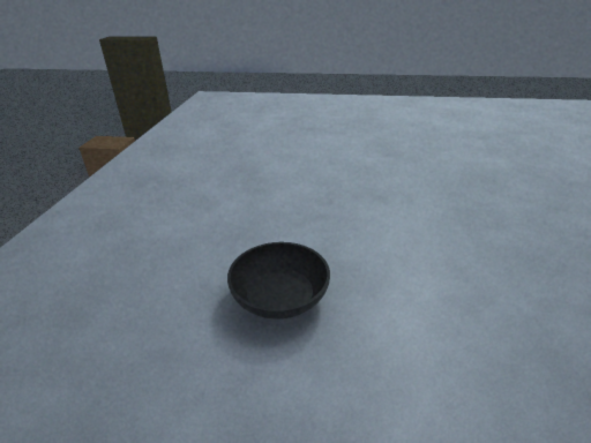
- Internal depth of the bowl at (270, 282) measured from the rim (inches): 0.8
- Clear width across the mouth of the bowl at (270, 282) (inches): 3.0
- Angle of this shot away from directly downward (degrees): 56
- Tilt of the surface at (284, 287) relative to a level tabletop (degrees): 0
